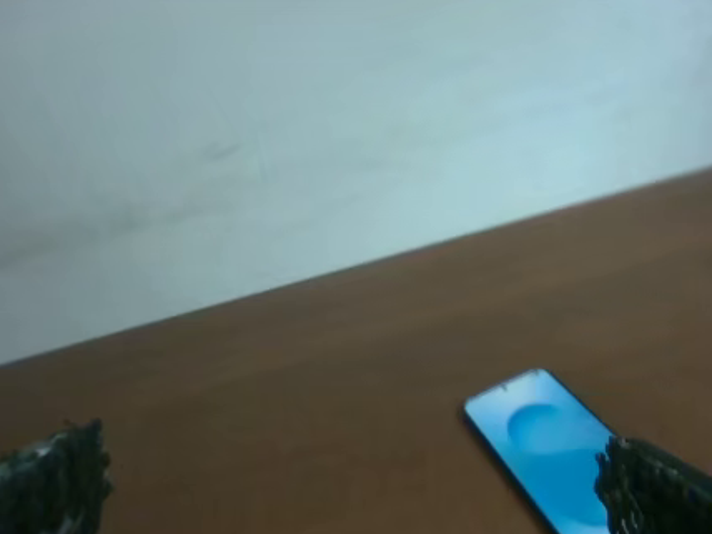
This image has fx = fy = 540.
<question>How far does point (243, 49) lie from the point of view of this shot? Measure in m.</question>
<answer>0.521 m.</answer>
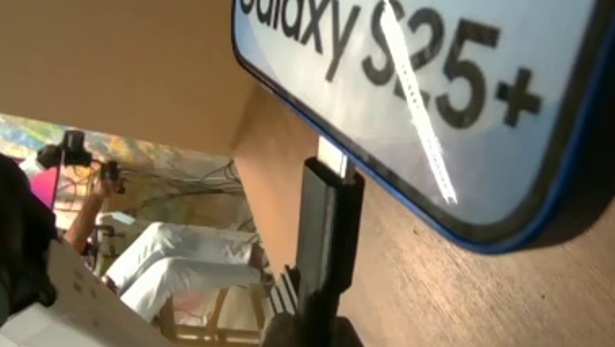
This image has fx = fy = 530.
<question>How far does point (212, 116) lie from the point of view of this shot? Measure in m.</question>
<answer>0.884 m.</answer>
